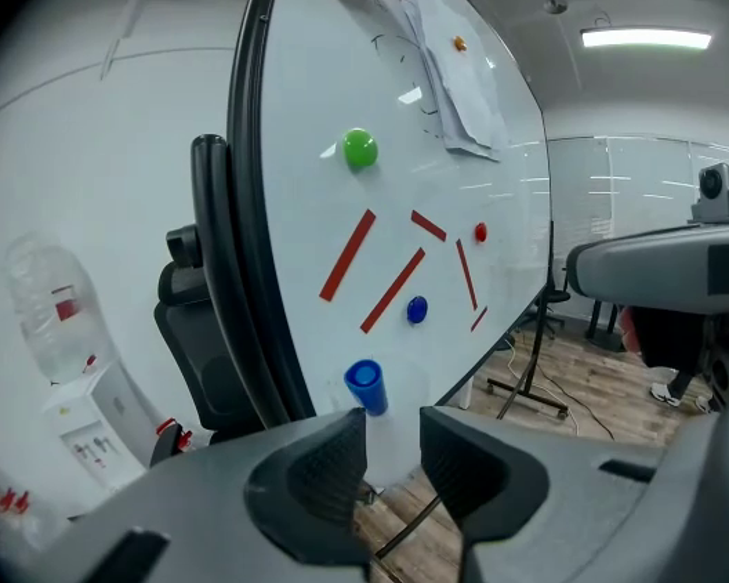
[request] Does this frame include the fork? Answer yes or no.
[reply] no
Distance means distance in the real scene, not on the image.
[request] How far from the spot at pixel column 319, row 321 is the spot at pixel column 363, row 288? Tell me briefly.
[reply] Just about 0.046 m.
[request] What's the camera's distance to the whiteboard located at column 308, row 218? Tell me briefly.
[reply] 0.139 m or so.
